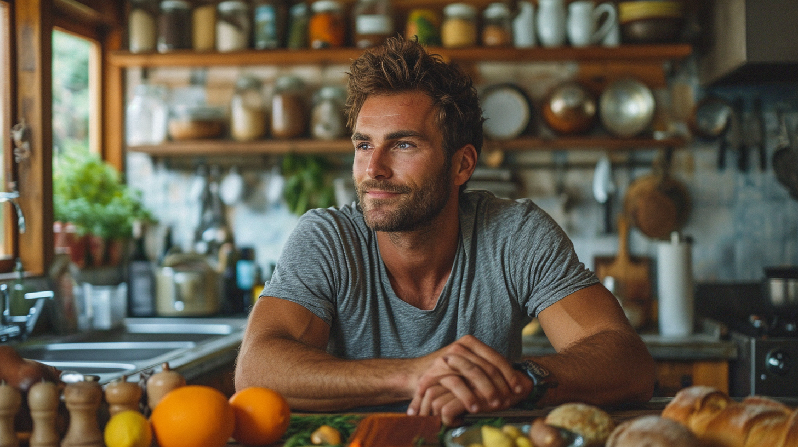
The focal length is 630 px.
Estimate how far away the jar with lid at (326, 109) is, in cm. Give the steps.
Edges: (328, 85), (328, 139)
Real size ≈ 23.1 cm
Size in pixels = 139 − 85 = 54 px
Depth = focal length × real size ÷ size in pixels = 630 × 23.1 ÷ 54 = 269.5 cm
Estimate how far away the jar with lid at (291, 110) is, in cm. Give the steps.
Edges: (289, 75), (289, 137)
Real size ≈ 26.9 cm
Size in pixels = 137 − 75 = 62 px
Depth = focal length × real size ÷ size in pixels = 630 × 26.9 ÷ 62 = 273.3 cm
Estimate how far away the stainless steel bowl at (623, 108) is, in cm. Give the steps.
Edges: (627, 78), (627, 137)
Real size ≈ 25.8 cm
Size in pixels = 137 − 78 = 59 px
Depth = focal length × real size ÷ size in pixels = 630 × 25.8 ÷ 59 = 275.5 cm
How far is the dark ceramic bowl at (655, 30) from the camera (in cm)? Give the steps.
Edges: (621, 31), (681, 30)
Real size ≈ 24.8 cm
Size in pixels = √((681 − 621)² + (31 − 30)²) = 60 px
Depth = focal length × real size ÷ size in pixels = 630 × 24.8 ÷ 60 = 260.4 cm
